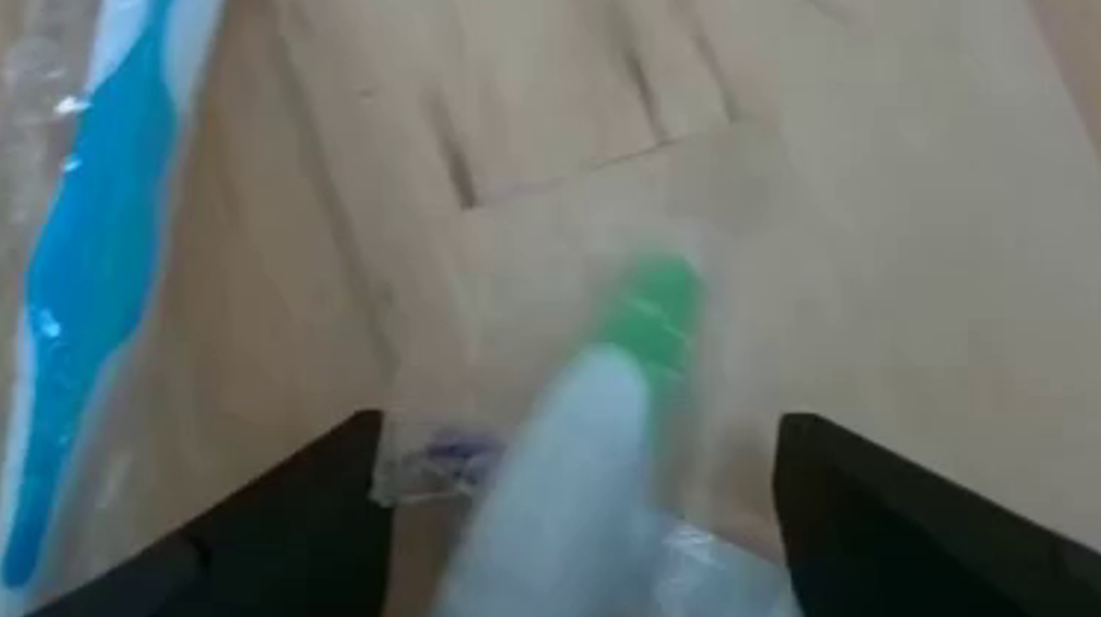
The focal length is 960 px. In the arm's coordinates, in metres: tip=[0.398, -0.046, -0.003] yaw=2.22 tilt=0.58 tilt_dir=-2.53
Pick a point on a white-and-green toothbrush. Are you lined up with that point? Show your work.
White-and-green toothbrush: pixel (541, 488)
Where the gripper would land: (589, 452)
Offset right in the picture: about -0.006 m
Offset up in the picture: about -0.004 m
Picture right, in the arm's axes = (cos(yaw), sin(yaw)) = (cos(2.22), sin(2.22)) = (-0.605, 0.797)
Picture up, in the arm's axes = (-sin(yaw), cos(yaw)) = (-0.797, -0.605)
Move = offset right * picture right + offset up * picture up = -0.006 * (-0.605, 0.797) + (-0.004) * (-0.797, -0.605) = (0.007, -0.002) m
New position = tip + move = (0.398, -0.046) + (0.007, -0.002) = (0.405, -0.048) m
Length of the move = sqrt(0.007^2 + (-0.002)^2) = 0.007 m
Lined up (within 0.02 m)? 0.007 < 0.02, so yes
